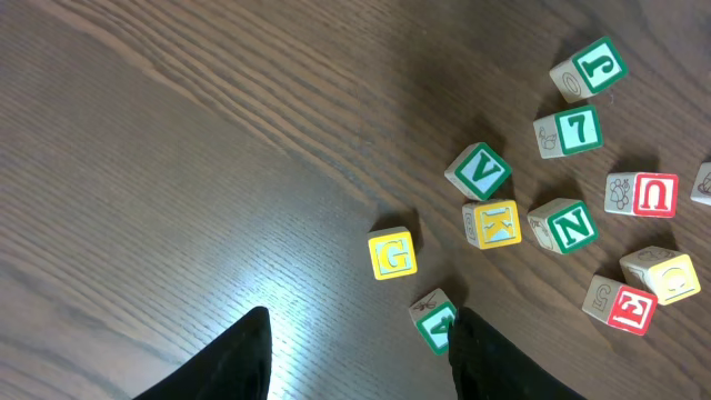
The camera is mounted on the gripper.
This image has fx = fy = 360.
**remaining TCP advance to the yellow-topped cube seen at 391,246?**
14.1 centimeters

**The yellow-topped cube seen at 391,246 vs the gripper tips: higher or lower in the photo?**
higher

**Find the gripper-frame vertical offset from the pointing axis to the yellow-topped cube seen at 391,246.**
down by 6.7 centimeters

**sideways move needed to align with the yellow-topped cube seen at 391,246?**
right by 2.4 centimeters

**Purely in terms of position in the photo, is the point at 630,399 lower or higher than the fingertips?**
lower

